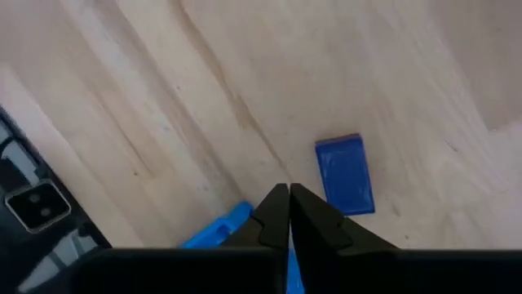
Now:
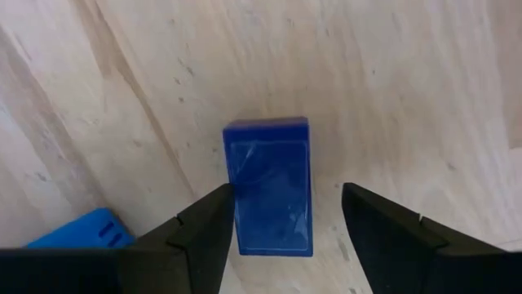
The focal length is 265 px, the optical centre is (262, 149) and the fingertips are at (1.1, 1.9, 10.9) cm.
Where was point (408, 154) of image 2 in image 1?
[423, 144]
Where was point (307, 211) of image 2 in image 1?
[368, 185]
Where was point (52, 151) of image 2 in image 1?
[211, 172]
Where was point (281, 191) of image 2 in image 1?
[351, 177]
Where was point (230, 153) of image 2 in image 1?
[321, 161]
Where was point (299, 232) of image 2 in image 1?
[365, 198]
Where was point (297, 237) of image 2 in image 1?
[364, 201]
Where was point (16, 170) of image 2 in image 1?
[192, 185]
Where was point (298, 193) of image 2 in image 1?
[360, 176]
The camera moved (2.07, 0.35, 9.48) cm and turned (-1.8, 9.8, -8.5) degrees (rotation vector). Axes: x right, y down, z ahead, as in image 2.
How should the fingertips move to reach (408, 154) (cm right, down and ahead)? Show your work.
Match in image 1: (423, 144)
Lens distortion: small
Without the rotation = (423, 144) rotated by (1.8, -9.8, 8.5) degrees = (366, 155)
Disparity in x = 366 − 408 = -42 px
Pixels from centre = 366 − 262 = 104 px
Depth = (focal length × move right − pixels from centre × move ahead) / disparity = (265 × 2.07 − 104 × 9.48) / (-42) = (548.55 − 985.92) / (-42) = -437.37 / (-42) = 10.4 cm
Right of the camera = (x − centre x) × depth / focal length = (408 − 262) × 10.4 / 265 = 5.7 cm
Down from the camera = (y − centre y) × depth / focal length = (154 − 149) × 10.4 / 265 = 0.2 cm
From the fingertips = (right, down, depth) − fingertips = (5.7, 0.2, 10.4) − (1.1, 1.9, 10.9) = (4.6, -1.7, -0.5) cm
Is that point where the fingertips would close? maybe
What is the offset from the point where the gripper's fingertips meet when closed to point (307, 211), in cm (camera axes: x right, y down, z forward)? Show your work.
Match in image 1: (368, 185)
Lens distortion: small
Without the rotation = (368, 185) rotated by (1.8, -9.8, 8.5) degrees = (313, 186)
Disparity in y = 186 − 211 = -25 px
Pixels from centre = 186 − 149 = 37 px
Depth = (focal length × move down − pixels from centre × move ahead) / disparity = (265 × 0.35 − 37 × 9.48) / (-25) = (92.75 − 350.76) / (-25) = -258.01 / (-25) = 10.3 cm
Right of the camera = (x − centre x) × depth / focal length = (307 − 262) × 10.3 / 265 = 1.7 cm
Down from the camera = (y − centre y) × depth / focal length = (211 − 149) × 10.3 / 265 = 2.4 cm
From the fingertips = (right, down, depth) − fingertips = (1.7, 2.4, 10.3) − (1.1, 1.9, 10.9) = (0.6, 0.5, -0.6) cm
Is that point where the fingertips would close? yes
